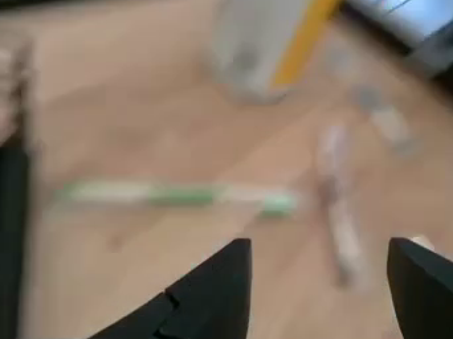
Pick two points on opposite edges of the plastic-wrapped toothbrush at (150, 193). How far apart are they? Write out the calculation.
Actual size ~ 18.1 cm
Edges: (65, 187), (297, 204)
Size in the image = sqrt((297 - 65)**2 + (204 - 187)**2) = 233 px
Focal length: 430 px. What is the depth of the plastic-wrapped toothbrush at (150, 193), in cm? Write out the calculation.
Distance from the camera = focal length * actual size / size in the image = 430 * 18.1 / 233 = 33.4 cm
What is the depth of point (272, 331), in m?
0.294
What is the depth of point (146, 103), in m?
0.387
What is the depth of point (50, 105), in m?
0.344
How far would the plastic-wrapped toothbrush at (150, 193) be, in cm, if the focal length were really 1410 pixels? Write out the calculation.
Distance from the camera = focal length * actual size / size in the image = 1410 * 18.1 / 233 = 109.5 cm
